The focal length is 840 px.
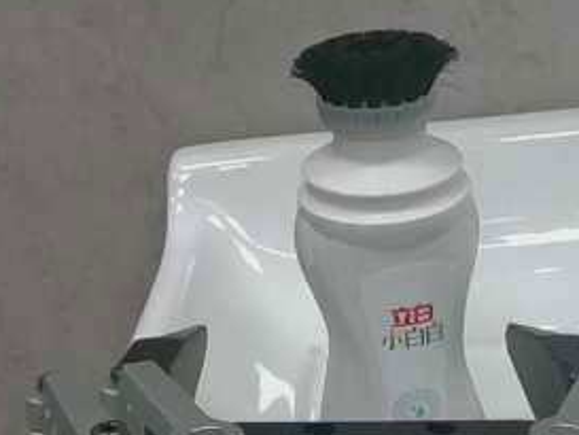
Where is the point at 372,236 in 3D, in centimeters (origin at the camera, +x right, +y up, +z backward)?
(1.8, -0.4, -18.3)

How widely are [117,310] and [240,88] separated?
0.457ft

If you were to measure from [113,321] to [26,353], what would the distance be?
0.170 ft

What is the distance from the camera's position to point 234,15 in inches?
14.51

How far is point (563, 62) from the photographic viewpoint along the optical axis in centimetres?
37.1

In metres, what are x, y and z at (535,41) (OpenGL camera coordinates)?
(0.111, 0.079, -0.367)

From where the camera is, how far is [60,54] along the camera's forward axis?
1.243 ft

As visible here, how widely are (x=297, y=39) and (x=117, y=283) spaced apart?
0.157m

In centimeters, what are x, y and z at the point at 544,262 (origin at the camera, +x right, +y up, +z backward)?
(10.9, -1.9, -35.7)

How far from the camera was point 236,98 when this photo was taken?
1.259 ft

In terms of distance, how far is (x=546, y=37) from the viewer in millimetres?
366

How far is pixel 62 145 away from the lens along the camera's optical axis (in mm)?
399

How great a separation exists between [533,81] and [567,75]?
0.61 inches

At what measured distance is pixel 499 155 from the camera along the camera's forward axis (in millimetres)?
362

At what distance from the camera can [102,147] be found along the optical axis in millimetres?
398

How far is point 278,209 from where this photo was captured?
0.370 metres
